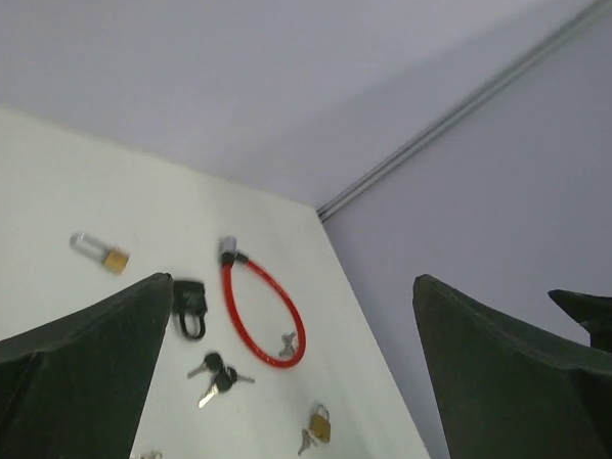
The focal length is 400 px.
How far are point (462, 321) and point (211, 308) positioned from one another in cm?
55.5

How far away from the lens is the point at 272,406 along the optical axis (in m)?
0.598

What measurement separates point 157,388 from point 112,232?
0.228 metres

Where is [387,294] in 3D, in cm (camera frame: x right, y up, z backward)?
(20.6, -16.7, -101.5)

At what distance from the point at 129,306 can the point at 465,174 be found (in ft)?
3.102

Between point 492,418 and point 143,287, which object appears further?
point 143,287

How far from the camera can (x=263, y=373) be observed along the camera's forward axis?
62.2 centimetres

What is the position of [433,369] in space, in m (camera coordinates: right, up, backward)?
(0.041, -0.045, -0.128)

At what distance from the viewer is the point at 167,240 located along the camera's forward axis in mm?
631

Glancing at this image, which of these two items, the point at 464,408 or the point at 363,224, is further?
the point at 363,224

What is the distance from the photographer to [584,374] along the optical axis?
6.1 centimetres

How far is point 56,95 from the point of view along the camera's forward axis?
21.69 inches

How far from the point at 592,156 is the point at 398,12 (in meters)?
0.496

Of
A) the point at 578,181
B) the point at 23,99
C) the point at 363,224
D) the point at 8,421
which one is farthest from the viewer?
the point at 363,224

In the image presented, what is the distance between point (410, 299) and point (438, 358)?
0.891 meters

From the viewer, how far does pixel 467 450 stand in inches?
4.06

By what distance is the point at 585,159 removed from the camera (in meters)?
0.807

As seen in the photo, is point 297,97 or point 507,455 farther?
point 297,97

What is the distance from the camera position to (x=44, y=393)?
0.243 ft

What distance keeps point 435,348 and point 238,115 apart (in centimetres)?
65.8

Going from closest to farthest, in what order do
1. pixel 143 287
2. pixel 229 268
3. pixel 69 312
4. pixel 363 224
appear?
1. pixel 143 287
2. pixel 69 312
3. pixel 229 268
4. pixel 363 224

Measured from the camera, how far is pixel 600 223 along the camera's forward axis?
0.780 meters

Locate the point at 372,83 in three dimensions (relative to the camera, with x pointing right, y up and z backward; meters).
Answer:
(0.128, 0.284, -0.775)
